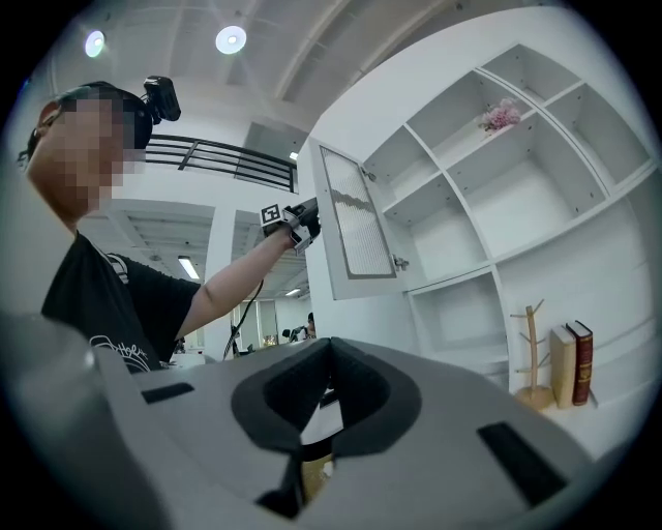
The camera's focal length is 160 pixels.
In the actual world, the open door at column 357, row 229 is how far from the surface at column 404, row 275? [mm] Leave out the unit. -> 240
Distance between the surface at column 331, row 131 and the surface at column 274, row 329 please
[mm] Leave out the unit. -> 6040
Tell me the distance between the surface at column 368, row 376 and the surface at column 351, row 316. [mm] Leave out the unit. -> 1029
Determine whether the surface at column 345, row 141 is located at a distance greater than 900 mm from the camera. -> Yes
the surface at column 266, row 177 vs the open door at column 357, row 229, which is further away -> surface at column 266, row 177
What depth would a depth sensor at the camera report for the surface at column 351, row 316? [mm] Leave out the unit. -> 1037
